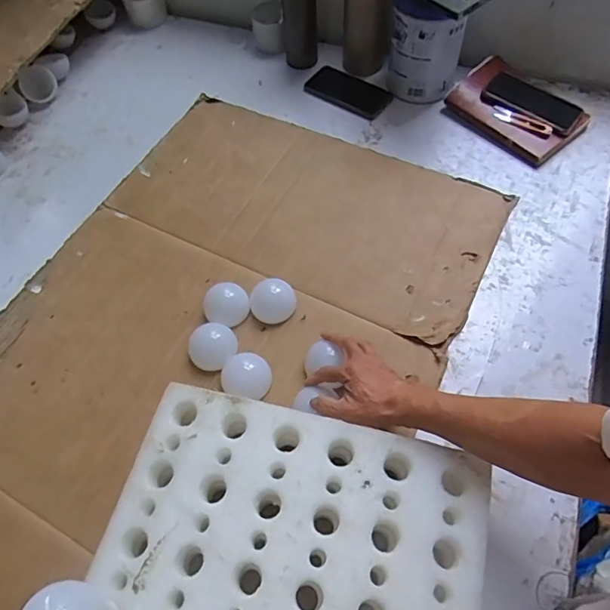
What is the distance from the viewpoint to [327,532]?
504mm

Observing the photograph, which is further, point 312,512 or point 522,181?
point 522,181

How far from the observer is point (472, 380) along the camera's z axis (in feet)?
2.167

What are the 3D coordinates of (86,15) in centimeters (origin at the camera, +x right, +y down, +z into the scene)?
(-47.5, -62.9, 108.6)

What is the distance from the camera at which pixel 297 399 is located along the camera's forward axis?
24.63 inches

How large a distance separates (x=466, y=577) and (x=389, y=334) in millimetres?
310

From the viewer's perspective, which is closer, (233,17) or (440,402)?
(440,402)

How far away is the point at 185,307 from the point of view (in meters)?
0.734

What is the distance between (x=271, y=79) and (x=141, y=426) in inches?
27.75

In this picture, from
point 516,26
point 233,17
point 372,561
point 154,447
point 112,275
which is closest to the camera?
point 372,561

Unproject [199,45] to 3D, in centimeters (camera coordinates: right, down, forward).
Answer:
(-21.9, -53.9, 103.9)

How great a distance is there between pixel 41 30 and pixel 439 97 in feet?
2.459

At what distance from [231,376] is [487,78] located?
2.285ft

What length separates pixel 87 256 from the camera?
2.569ft

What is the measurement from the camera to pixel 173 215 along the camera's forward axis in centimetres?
82.0

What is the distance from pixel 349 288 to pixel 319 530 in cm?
33.9

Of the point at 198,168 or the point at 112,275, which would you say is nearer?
the point at 112,275

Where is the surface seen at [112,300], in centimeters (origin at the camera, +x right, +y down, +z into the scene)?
(-28.5, -0.7, 73.9)

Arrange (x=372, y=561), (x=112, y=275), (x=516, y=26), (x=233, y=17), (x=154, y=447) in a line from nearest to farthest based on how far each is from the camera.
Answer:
(x=372, y=561) < (x=154, y=447) < (x=112, y=275) < (x=516, y=26) < (x=233, y=17)

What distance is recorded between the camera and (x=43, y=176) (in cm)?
87.7

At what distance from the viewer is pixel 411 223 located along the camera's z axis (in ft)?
2.544

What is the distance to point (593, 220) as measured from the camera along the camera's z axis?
0.782 m

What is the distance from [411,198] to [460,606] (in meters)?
0.563
